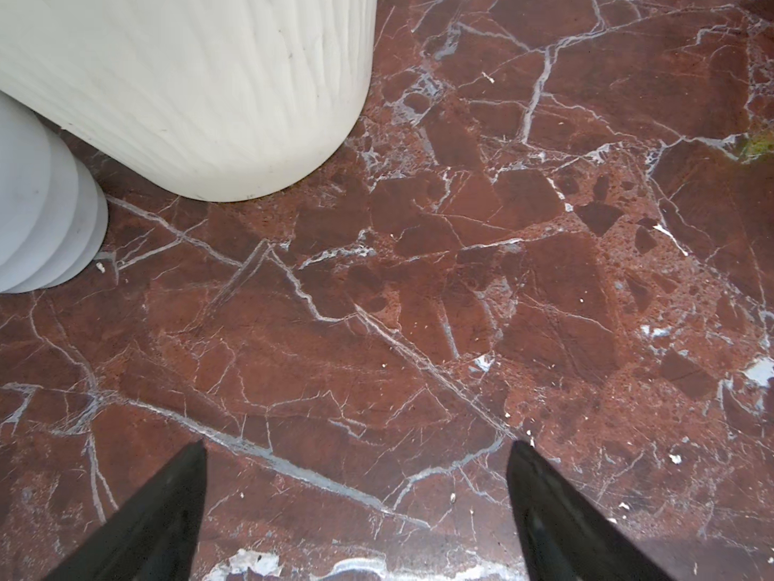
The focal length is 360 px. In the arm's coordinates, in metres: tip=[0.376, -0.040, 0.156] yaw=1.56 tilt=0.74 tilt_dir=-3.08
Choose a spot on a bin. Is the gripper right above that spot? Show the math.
Bin: pixel (178, 52)
Going straight down, the gripper lands at: (366, 407)
Error right in the picture: about -0.062 m
Error up in the picture: about 0.128 m
Picture right, in the arm's axes = (cos(yaw), sin(yaw)) = (cos(1.56), sin(1.56)) = (0.011, 1.000)
Picture up, in the arm's axes = (-sin(yaw), cos(yaw)) = (-1.000, 0.011)
Move = error right * picture right + error up * picture up = -0.062 * (0.011, 1.000) + 0.128 * (-1.000, 0.011) = (-0.129, -0.061) m
Target = tip + move = (0.376, -0.040) + (-0.129, -0.061) = (0.247, -0.101) m
Distance to move = sqrt((-0.129)^2 + (-0.061)^2) = 0.143 m
Lined up (within 0.02 m)? 0.143 >= 0.02, so no
